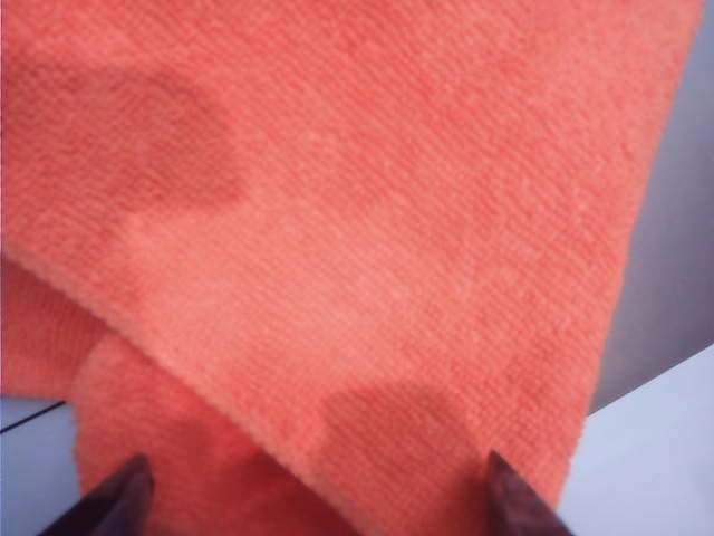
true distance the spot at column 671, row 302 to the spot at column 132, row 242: 18.4 cm
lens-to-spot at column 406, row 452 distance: 10.6 cm
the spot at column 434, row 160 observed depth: 11.6 cm
